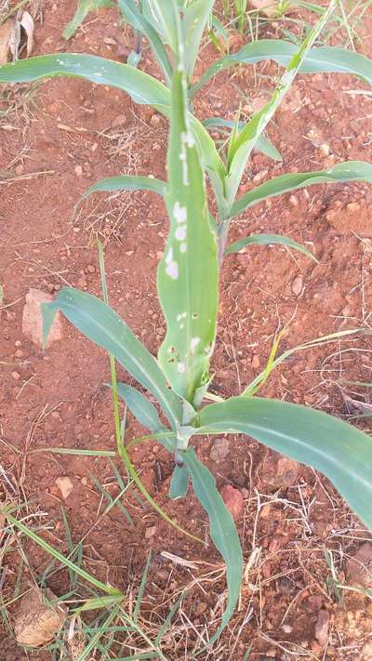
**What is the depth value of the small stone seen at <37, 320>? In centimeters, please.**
76.9cm

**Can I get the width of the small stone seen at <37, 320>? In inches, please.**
1.4in

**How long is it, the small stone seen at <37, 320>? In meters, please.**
0.055m

